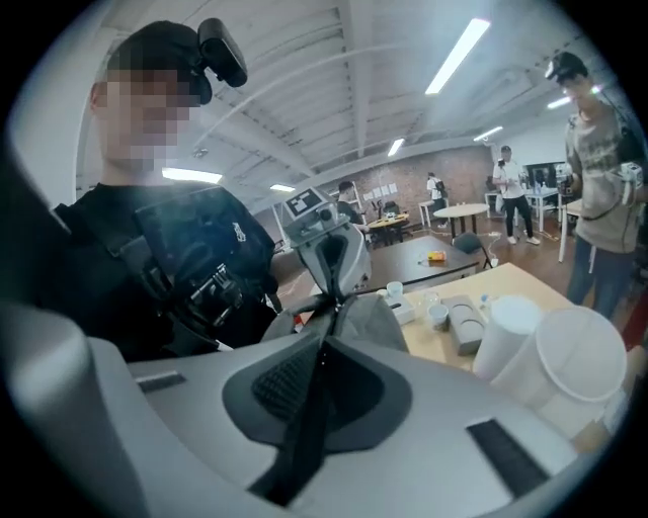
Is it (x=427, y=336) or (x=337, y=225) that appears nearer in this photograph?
(x=337, y=225)

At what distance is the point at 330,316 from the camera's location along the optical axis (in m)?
0.145

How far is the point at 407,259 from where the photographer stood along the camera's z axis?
1.137 meters

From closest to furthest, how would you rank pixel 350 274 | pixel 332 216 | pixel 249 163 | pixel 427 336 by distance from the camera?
pixel 350 274, pixel 332 216, pixel 427 336, pixel 249 163

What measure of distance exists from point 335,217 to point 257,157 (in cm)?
322.9

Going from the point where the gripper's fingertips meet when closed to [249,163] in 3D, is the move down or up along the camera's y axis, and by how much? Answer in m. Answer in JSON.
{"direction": "up", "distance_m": 1.912}

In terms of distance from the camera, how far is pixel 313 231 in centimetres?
23.5

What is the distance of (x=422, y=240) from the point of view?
1.380 meters

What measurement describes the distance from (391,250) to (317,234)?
1.375 meters

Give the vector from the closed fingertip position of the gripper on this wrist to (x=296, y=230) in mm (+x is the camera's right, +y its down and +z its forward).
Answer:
(-37, -95, 136)

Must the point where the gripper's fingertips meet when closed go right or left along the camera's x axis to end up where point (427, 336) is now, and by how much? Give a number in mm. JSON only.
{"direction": "right", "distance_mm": 404}

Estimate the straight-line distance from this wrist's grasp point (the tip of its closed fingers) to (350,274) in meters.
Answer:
0.076

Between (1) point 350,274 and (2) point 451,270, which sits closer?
(1) point 350,274

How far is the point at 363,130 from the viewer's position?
2.413 m

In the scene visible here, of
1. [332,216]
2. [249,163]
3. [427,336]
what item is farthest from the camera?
[249,163]

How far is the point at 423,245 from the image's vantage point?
1263mm

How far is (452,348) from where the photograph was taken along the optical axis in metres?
0.383

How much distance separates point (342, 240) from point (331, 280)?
0.066 m

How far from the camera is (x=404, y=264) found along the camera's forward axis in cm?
107.3

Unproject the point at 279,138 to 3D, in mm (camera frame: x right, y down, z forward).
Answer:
(-787, -2146, 2316)

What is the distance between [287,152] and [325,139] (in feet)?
2.921

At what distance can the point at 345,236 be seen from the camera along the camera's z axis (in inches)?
8.23

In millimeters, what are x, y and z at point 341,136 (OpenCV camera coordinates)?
(399, -2606, 2803)

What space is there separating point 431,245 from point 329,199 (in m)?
1.357

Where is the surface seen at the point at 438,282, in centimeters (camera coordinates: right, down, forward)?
(71.9, 16.7, 81.1)

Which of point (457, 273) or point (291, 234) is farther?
point (457, 273)

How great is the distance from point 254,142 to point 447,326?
9.062 feet
